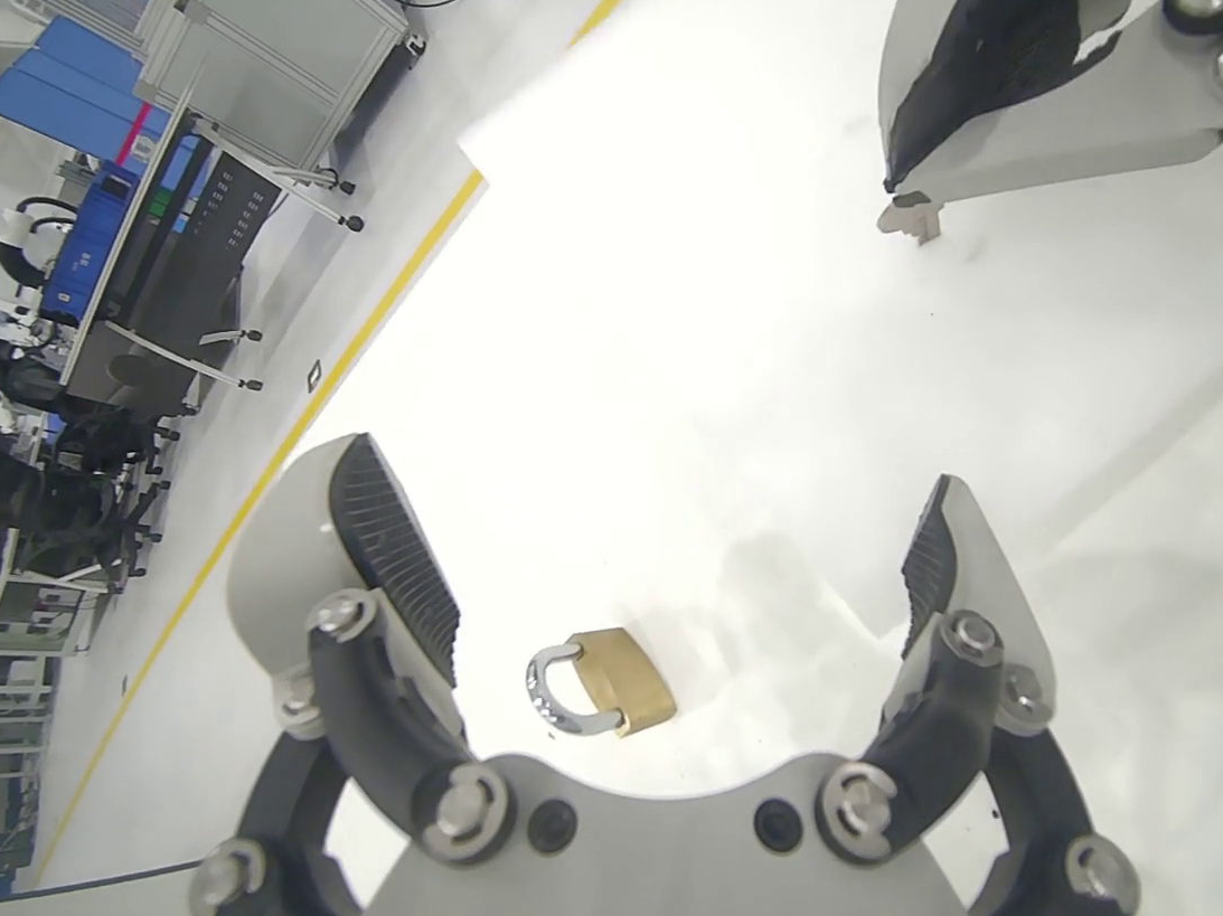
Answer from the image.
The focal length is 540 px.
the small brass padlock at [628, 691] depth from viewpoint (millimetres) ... 210
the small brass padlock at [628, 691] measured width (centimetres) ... 4
